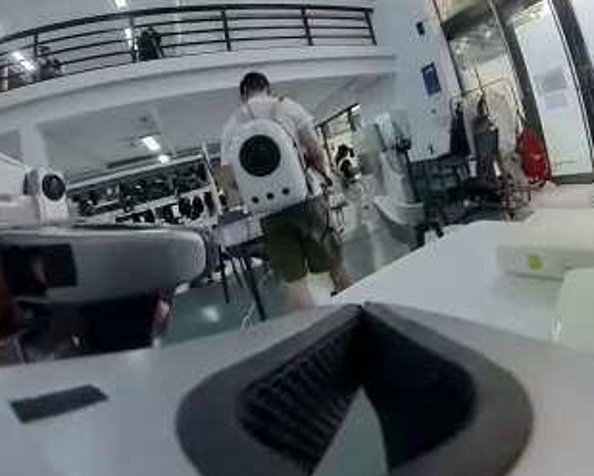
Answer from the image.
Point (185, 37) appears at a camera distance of 3.245 meters.
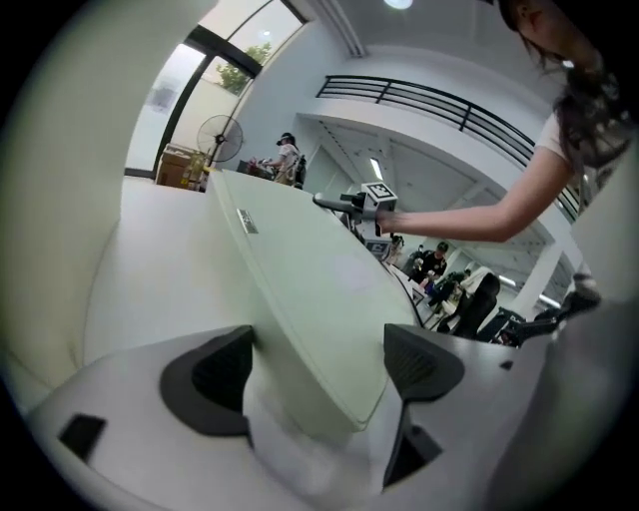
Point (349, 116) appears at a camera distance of 2.111 meters.
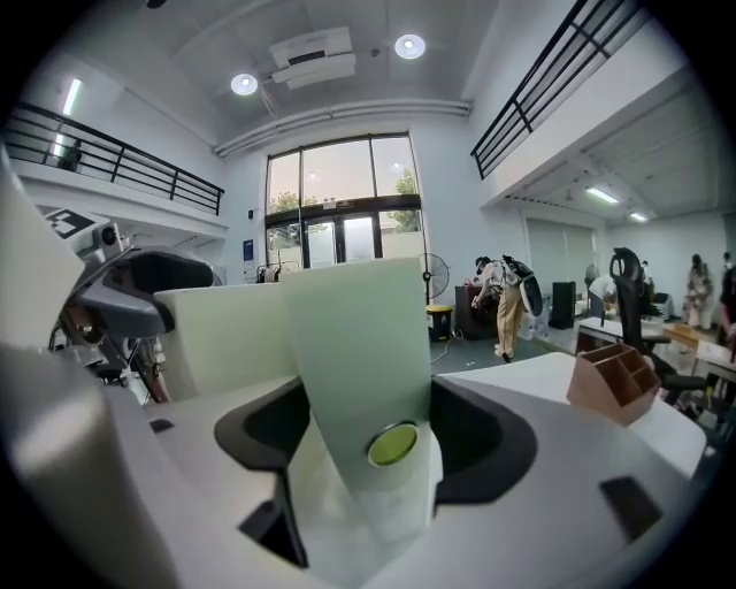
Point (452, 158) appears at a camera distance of 2.888 meters.
